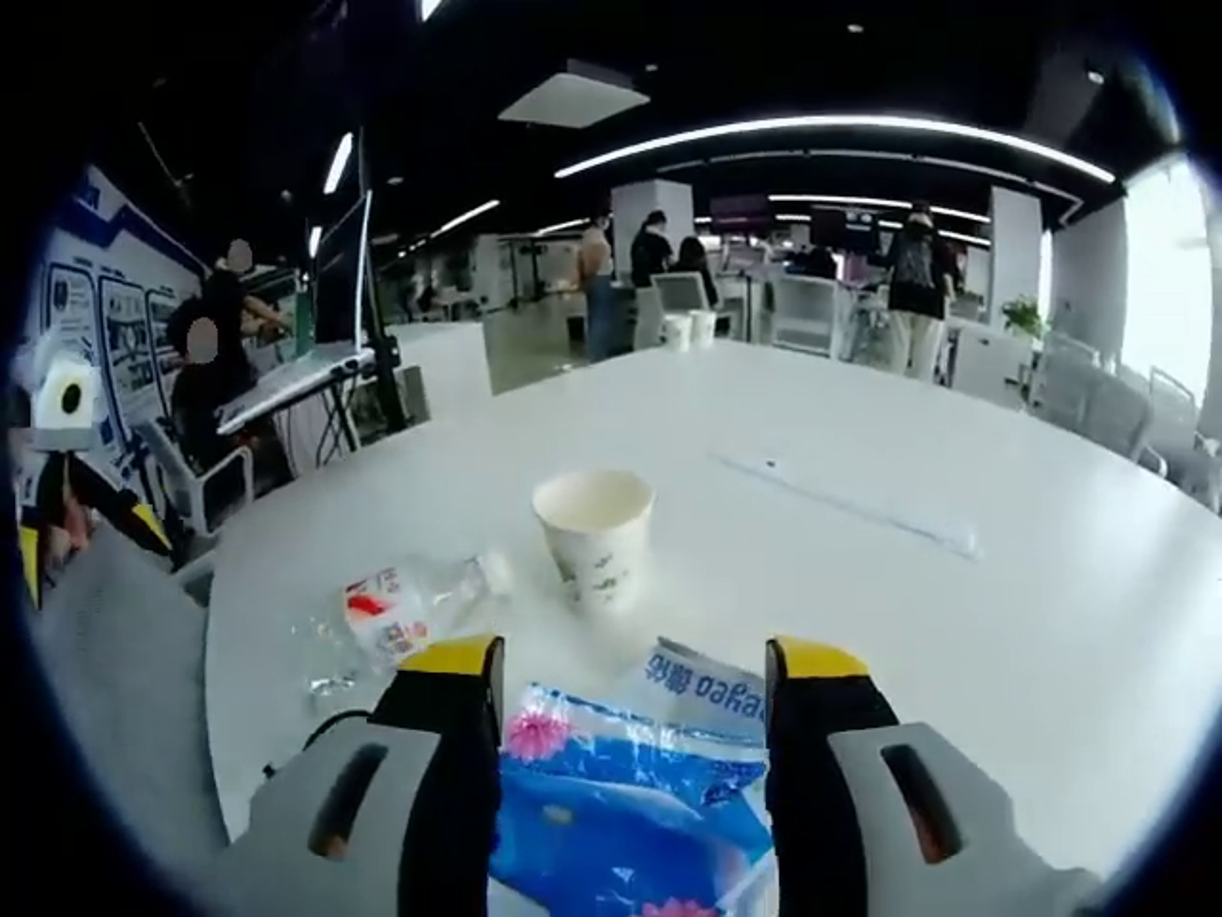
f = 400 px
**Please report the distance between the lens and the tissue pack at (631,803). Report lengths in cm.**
11.4 cm, roughly.

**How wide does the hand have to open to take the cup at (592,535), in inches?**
Close to 2.3 in.

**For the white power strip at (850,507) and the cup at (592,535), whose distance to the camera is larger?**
The white power strip lies farther out.

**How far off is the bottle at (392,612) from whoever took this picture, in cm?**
The depth is 19.8 cm.

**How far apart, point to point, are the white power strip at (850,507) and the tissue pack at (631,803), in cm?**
Close to 32.7 cm.

